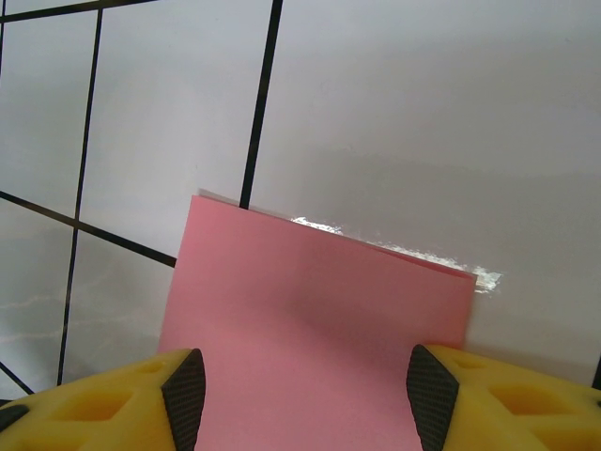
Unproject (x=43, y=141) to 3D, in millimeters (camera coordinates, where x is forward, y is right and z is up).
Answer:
(191, -134, 46)

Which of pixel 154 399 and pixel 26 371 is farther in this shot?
pixel 26 371

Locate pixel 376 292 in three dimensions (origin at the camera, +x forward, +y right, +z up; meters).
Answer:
(0.097, 0.020, -0.017)

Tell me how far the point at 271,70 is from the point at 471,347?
3.78 inches

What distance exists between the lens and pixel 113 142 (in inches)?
6.27

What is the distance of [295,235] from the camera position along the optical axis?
11.1cm

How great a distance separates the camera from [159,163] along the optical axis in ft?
0.471

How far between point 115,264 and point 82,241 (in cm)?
2.8

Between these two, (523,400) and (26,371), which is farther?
(26,371)

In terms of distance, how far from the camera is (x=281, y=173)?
0.374 feet

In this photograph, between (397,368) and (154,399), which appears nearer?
(154,399)

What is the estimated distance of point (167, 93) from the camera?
0.461ft

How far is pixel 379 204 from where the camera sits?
0.098m

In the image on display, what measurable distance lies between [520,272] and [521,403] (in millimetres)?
27

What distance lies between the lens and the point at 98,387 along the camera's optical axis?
2.77 inches

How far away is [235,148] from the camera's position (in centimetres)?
12.3

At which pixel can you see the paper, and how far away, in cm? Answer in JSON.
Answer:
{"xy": [319, 319], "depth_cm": 10.6}

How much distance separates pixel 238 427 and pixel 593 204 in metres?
0.118
